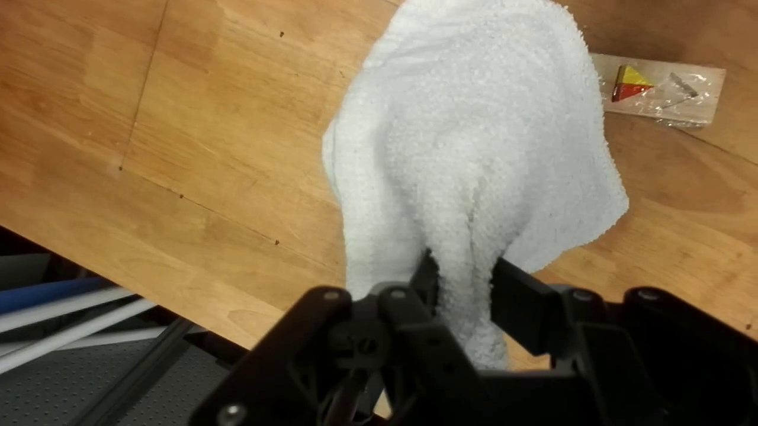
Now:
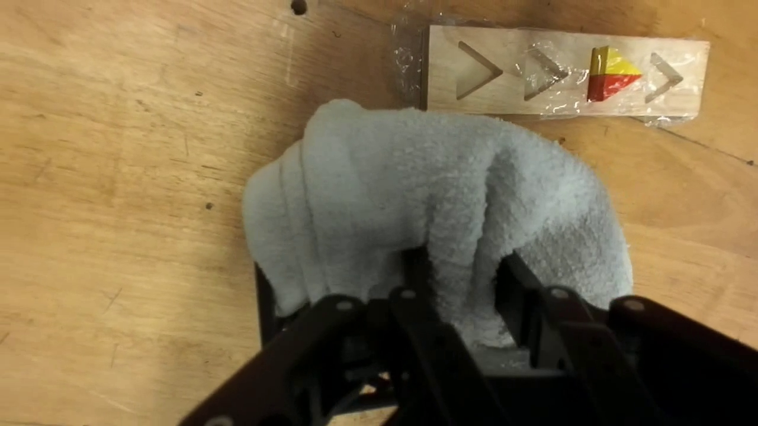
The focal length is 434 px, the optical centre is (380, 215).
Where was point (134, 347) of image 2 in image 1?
[310, 203]
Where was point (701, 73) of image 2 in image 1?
[716, 91]
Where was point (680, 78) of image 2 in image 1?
[695, 93]
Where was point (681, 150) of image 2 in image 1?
[700, 150]
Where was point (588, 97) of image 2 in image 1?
[613, 98]
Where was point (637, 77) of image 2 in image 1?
[649, 87]
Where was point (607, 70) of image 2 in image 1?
[624, 80]
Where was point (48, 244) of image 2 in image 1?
[285, 139]
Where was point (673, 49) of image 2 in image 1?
[689, 71]
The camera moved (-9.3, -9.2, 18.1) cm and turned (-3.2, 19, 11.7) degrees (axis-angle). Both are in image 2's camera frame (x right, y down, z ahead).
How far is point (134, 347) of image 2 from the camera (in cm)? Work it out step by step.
In image 1: (310, 203)
Lens distortion: small
Corrected for the turn = (310, 203) rotated by (3.2, -19, -11.7) degrees = (145, 208)
Parallax in y = 208 - 347 = -139 px
Pixels from centre = 208 - 215 = -7 px
Depth = (focal length · move down - pixels from centre · move ahead) / parallax = (434 · (-9.2) - (-7) · 18.1) / (-139) = (-3992.8 - (-126.7)) / (-139) = -3866.1 / (-139) = 27.8 cm
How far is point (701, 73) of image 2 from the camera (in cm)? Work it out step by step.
In image 1: (716, 91)
Lens distortion: small
Corrected for the turn = (716, 91) rotated by (3.2, -19, -11.7) degrees = (504, 43)
Parallax in x = 504 - 701 = -197 px
Pixels from centre = 504 - 380 = 124 px
Depth = (focal length · move right - pixels from centre · move ahead) / parallax = (434 · (-9.3) - 124 · 18.1) / (-197) = (-4036.2 - 2244.4) / (-197) = -6280.6 / (-197) = 31.9 cm
